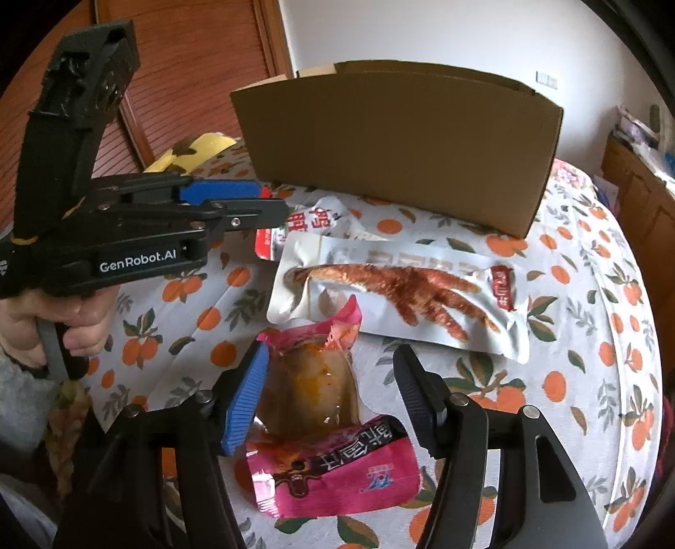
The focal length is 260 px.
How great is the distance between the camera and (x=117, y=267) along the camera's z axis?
0.237 feet

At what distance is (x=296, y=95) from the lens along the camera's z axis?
0.182m

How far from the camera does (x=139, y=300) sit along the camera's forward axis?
0.194 metres

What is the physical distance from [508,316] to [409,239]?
0.318ft

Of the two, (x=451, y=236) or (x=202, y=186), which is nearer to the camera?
(x=202, y=186)

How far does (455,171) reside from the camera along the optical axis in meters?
0.173

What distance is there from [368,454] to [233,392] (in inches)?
2.52

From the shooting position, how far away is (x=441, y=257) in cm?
15.6

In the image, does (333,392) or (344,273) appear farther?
(344,273)

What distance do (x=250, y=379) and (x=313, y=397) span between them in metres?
0.027

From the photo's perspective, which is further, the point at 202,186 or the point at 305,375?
the point at 202,186

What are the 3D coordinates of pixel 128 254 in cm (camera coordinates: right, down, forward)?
(-7.4, -0.9, 7.4)

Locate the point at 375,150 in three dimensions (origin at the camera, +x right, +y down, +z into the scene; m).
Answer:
(0.037, -0.108, 0.196)

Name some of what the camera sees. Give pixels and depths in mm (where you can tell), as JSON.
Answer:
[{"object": "pink snack packet", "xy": [333, 431], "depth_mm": 92}, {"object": "orange-print tablecloth", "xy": [591, 338]}, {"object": "big open cardboard box", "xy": [397, 144], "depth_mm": 181}, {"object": "silvery chicken-foot pouch", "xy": [405, 296], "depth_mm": 146}]

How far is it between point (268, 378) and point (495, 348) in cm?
12.0

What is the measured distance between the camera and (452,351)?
133 millimetres

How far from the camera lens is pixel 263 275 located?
192 mm

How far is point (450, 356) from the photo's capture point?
0.131 metres
